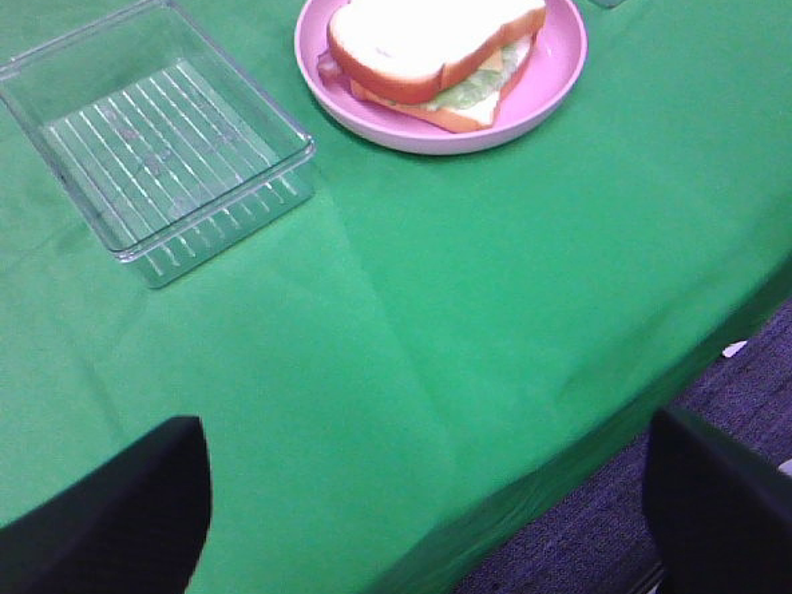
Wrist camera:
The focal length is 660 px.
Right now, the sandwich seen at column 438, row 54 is 37 cm from the gripper tips.
